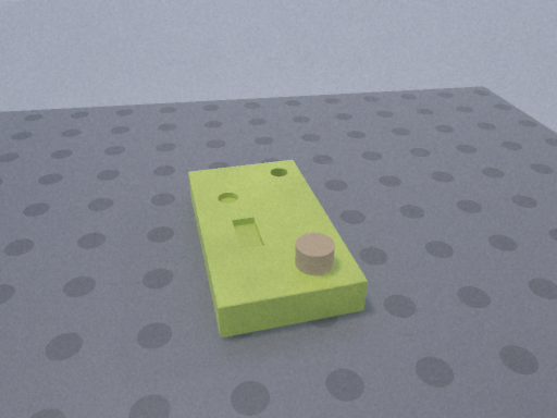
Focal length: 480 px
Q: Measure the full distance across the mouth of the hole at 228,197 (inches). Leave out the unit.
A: 0.5
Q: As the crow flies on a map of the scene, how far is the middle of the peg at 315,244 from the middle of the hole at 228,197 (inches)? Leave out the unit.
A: 3.3
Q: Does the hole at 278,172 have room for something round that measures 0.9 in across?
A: no
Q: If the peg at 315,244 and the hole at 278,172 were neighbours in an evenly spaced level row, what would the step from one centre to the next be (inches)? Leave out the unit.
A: 4.0
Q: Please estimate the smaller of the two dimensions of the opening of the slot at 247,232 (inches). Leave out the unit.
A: 0.5
